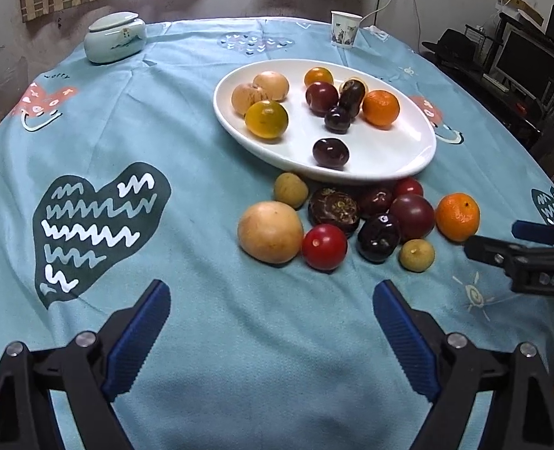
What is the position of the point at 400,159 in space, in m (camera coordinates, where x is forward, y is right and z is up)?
(0.278, 0.134, 0.069)

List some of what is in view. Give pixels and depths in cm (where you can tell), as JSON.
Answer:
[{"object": "paper cup", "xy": [345, 28], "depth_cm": 50.4}, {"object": "pale lidded ceramic jar", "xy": [114, 37], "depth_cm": 37.3}, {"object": "large tan fruit", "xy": [270, 232], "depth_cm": 18.0}, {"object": "orange", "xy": [458, 216], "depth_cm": 20.9}, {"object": "red tomato", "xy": [324, 247], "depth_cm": 18.2}, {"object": "monitor", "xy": [531, 60]}]

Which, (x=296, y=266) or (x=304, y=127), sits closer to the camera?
(x=296, y=266)

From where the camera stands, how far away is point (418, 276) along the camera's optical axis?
7.82 inches

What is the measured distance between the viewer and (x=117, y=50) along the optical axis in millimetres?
393

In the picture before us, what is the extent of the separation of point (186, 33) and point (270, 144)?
46.2cm

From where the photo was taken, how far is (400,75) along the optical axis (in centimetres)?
45.4

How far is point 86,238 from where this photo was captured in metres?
0.189

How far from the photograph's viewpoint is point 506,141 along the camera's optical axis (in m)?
0.358

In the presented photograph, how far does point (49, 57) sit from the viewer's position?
32.05 inches

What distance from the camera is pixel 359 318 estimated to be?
17.5cm

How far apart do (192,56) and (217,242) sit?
0.402 m

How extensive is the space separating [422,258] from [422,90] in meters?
0.396

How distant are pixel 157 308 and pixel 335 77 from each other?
15.18 inches

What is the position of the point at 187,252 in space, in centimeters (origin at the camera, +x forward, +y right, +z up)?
(19.3, -6.3, -2.0)

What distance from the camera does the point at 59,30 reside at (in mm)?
742

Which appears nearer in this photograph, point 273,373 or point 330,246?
point 273,373
